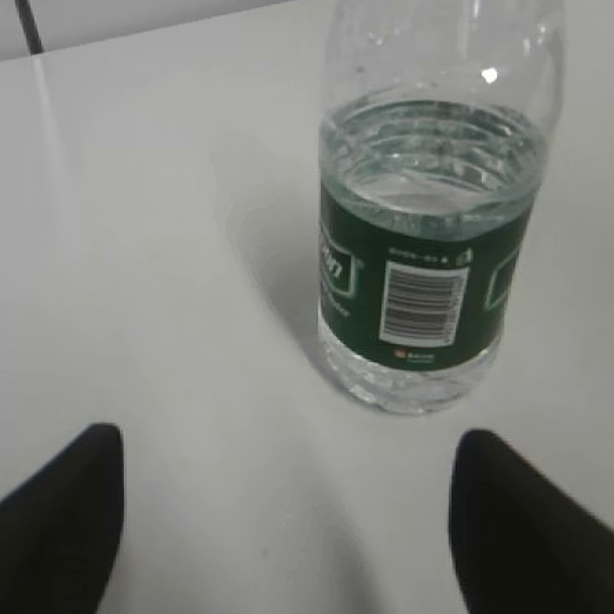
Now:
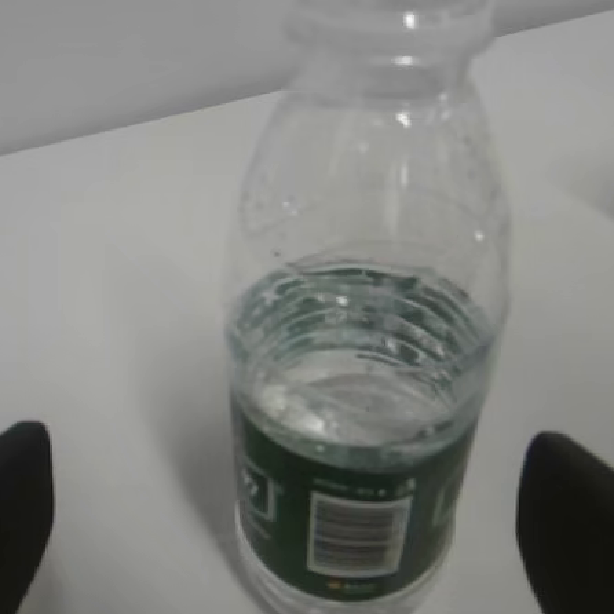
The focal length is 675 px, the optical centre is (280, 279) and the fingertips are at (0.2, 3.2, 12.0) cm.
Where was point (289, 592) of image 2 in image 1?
[363, 365]
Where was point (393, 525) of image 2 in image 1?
[452, 294]
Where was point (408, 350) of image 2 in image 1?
[473, 172]
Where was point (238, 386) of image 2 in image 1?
[330, 174]
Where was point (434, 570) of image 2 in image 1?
[484, 356]
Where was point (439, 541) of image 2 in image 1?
[490, 329]
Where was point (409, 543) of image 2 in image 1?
[464, 317]
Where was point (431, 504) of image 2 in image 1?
[484, 284]
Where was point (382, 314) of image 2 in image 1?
[450, 135]
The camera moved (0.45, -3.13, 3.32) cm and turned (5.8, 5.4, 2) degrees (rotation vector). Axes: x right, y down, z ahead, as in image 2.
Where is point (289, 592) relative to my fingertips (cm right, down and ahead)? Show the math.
In image 1: (363, 365)
Lens distortion: small
Without the rotation = (363, 365) rotated by (-5.8, -5.4, -2) degrees = (304, 433)
Parallax in y = 433 − 592 = -159 px
Pixels from centre = 433 − 279 = 154 px
Depth = (focal length × move down − pixels from centre × move ahead) ÷ parallax = (675 × (-3.13) − 154 × 3.32) ÷ (-159) = (-2112.75 − 511.28) ÷ (-159) = -2624.03 ÷ (-159) = 16.5 cm
Right of the camera = (x − centre x) × depth ÷ focal length = (289 − 280) × 16.5 ÷ 675 = 0.2 cm
Down from the camera = (y − centre y) × depth ÷ focal length = (592 − 279) × 16.5 ÷ 675 = 7.7 cm
From the fingertips = (right, down, depth) − fingertips = (0.2, 7.7, 16.5) − (0.2, 3.2, 12.0) = (0.0, 4.5, 4.5) cm
Between the fingers? no
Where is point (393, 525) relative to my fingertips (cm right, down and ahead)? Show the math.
In image 1: (452, 294)
Lens distortion: small
Without the rotation = (452, 294) rotated by (-5.8, -5.4, -2) degrees = (388, 357)
Parallax in y = 357 − 525 = -168 px
Pixels from centre = 357 − 279 = 78 px
Depth = (focal length × move down − pixels from centre × move ahead) ÷ parallax = (675 × (-3.13) − 78 × 3.32) ÷ (-168) = (-2112.75 − 258.96) ÷ (-168) = -2371.71 ÷ (-168) = 14.1 cm
Right of the camera = (x − centre x) × depth ÷ focal length = (393 − 280) × 14.1 ÷ 675 = 2.4 cm
Down from the camera = (y − centre y) × depth ÷ focal length = (525 − 279) × 14.1 ÷ 675 = 5.1 cm
From the fingertips = (right, down, depth) − fingertips = (2.4, 5.1, 14.1) − (0.2, 3.2, 12.0) = (2.2, 1.9, 2.1) cm
Between the fingers? no
